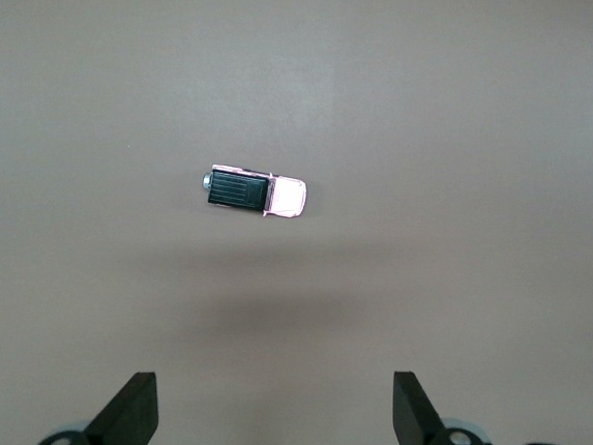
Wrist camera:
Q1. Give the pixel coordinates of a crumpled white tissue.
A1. I can't spot any crumpled white tissue.

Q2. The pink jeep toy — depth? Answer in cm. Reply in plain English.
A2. Close to 48.9 cm.

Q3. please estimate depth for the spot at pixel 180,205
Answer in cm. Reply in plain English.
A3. Approximately 54.3 cm.

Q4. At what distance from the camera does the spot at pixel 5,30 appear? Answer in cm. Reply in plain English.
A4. About 50.0 cm from the camera.

